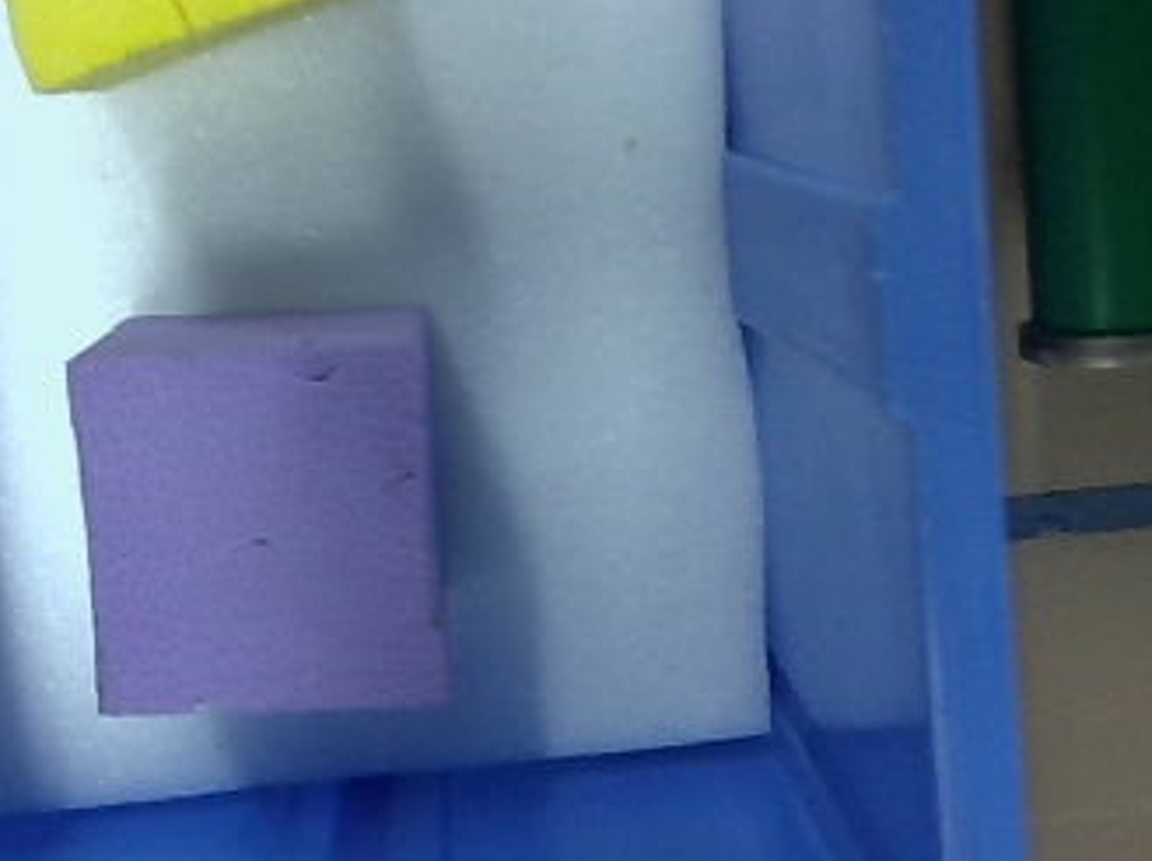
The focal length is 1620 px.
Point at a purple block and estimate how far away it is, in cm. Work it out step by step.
Location: (257, 446)
Edges: (90, 523), (432, 504)
Span in pixels = √((432 - 90)² + (523 - 504)²) = 343 px
Actual span ≈ 5.7 cm
Distance = focal length × actual span / span in pixels = 1620 × 5.7 / 343 = 26.9 cm
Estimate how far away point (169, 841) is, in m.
0.328
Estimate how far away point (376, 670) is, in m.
0.270
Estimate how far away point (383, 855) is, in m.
0.312
